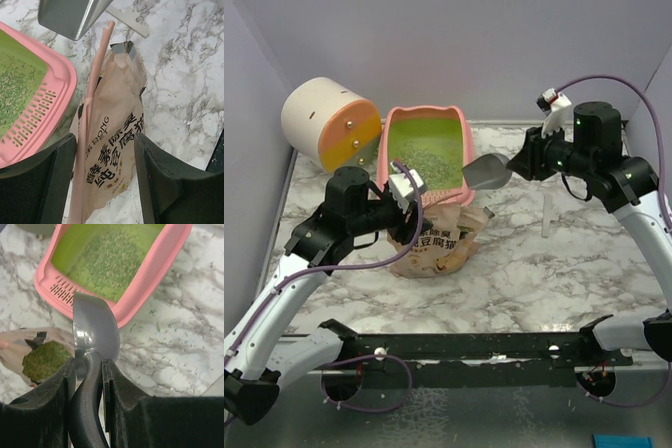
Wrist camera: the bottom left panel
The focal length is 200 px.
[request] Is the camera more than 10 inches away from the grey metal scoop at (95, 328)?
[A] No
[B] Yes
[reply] A
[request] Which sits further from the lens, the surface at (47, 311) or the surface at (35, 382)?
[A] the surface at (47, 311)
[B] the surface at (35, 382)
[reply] A
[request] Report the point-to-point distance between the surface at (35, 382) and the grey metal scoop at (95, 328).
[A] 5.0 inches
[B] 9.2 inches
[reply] B
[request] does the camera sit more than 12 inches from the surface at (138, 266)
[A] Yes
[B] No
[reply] A
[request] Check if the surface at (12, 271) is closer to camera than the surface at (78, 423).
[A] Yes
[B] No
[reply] B
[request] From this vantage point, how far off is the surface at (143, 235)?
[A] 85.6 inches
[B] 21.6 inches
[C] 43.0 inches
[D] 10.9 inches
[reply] B
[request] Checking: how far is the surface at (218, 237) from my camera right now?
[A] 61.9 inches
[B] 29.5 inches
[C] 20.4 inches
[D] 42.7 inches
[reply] C
